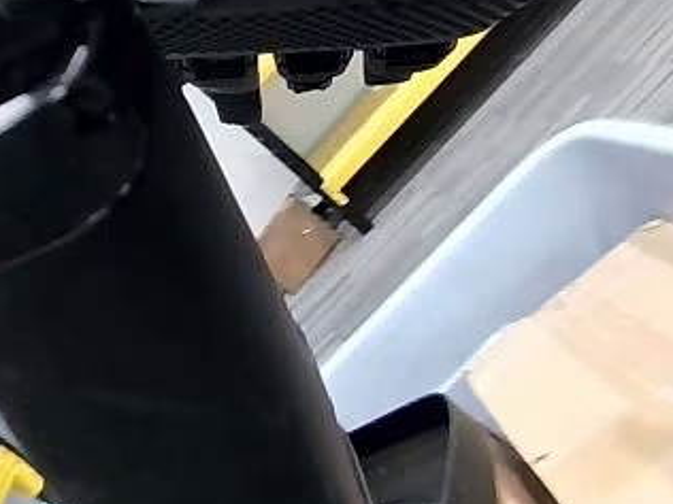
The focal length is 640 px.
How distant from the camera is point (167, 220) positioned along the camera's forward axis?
59mm

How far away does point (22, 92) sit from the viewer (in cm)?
5.2

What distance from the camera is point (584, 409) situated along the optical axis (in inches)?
16.95

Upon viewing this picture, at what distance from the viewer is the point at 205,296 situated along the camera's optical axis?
2.47 inches

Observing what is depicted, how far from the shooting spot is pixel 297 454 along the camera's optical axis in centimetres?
7.2

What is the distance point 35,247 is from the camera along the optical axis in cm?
5.5

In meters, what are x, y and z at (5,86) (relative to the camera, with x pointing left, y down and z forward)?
(0.029, -0.015, 0.053)

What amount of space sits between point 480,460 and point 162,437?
0.382 meters

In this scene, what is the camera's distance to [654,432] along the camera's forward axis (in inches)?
15.48

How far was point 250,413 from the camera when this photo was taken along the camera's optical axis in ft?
0.221

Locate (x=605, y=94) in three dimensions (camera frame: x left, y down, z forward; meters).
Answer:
(-0.537, -0.322, 1.388)

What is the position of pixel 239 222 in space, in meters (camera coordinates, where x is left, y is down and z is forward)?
(0.010, -0.003, 0.068)

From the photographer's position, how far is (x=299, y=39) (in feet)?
0.247

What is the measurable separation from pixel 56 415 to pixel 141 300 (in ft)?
0.050
